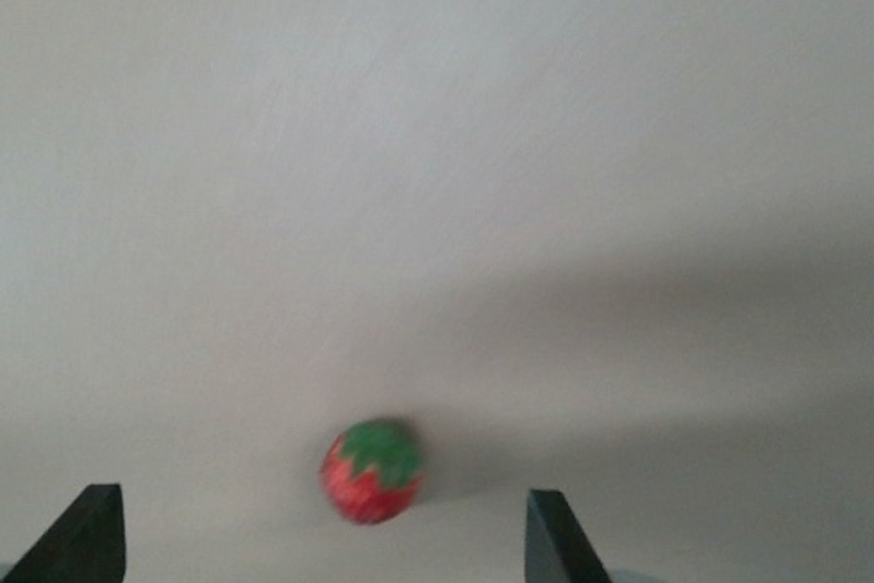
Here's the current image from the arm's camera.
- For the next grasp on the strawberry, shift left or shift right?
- right
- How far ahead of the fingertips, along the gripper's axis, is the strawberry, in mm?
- 55 mm
